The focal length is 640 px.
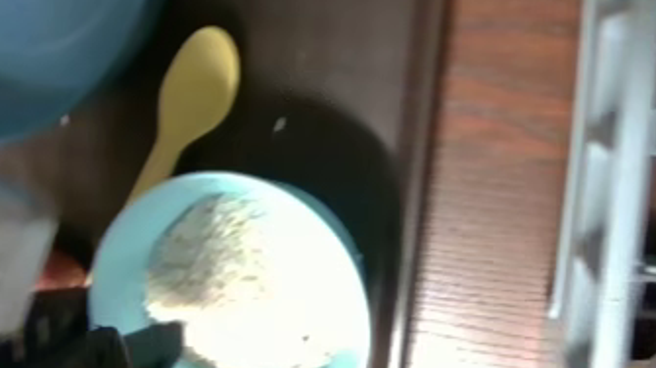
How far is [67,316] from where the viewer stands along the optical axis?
0.26 metres

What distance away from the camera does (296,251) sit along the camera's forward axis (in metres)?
0.29

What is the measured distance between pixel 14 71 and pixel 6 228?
168 millimetres

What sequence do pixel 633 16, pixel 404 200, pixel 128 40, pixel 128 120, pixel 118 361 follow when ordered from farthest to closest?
1. pixel 128 120
2. pixel 404 200
3. pixel 128 40
4. pixel 633 16
5. pixel 118 361

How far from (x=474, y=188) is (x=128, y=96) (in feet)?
0.55

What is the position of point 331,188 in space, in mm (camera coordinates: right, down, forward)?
(2, 2, 289)

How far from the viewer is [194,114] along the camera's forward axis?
0.29 m

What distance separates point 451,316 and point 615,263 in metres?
0.13

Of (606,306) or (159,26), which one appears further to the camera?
(159,26)

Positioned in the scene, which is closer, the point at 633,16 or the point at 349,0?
the point at 633,16

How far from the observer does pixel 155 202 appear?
0.27 m

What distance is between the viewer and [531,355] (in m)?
0.28

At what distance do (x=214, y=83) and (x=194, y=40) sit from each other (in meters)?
0.02

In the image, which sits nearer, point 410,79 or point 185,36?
point 410,79

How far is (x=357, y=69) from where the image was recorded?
0.28 meters

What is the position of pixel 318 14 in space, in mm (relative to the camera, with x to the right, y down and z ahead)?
(-4, -74, 277)

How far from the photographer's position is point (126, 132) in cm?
31.3

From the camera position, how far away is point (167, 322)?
11.19 inches

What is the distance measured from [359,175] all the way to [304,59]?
57mm

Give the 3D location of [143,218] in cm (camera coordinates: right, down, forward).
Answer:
(-7.6, 1.4, 27.5)

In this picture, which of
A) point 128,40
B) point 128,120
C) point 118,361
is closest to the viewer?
point 118,361

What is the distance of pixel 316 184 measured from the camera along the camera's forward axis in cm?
29.1

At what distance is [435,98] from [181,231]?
129 millimetres
